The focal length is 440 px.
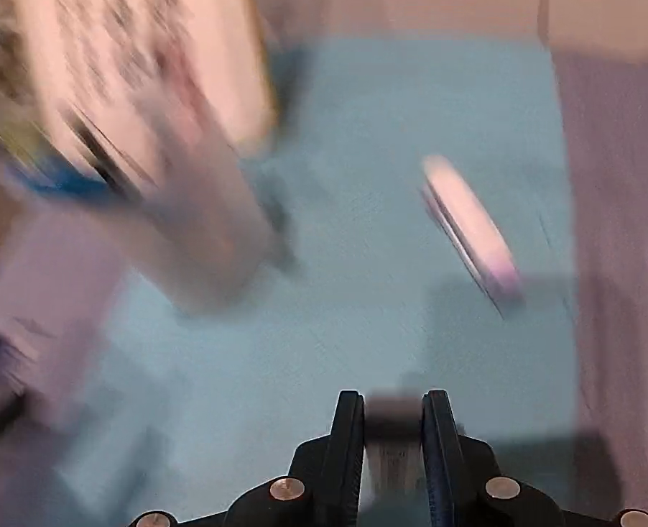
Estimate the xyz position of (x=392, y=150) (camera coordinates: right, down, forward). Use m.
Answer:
(0.041, -0.071, 0.268)

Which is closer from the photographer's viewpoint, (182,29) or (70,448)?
(70,448)

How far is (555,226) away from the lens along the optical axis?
0.670ft

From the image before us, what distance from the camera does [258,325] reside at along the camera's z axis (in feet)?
0.726

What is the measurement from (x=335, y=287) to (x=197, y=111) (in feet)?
0.353

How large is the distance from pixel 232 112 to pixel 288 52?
14.3 cm

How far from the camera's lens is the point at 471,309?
194 millimetres

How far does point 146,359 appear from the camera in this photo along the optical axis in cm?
22.9

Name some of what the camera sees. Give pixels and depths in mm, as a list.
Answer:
- cup (195, 216): 180 mm
- correction tape (470, 226): 192 mm

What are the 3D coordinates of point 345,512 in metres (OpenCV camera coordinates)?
(0.003, 0.045, 0.072)

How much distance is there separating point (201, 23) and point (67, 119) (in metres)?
0.137

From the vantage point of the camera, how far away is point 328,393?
0.190 m

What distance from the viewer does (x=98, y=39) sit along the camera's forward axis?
265 millimetres

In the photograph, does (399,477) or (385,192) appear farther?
(385,192)

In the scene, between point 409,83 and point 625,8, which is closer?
point 409,83

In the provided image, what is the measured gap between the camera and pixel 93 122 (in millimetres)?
298

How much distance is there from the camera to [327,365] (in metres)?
0.198

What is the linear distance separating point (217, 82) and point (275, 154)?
2.57 inches
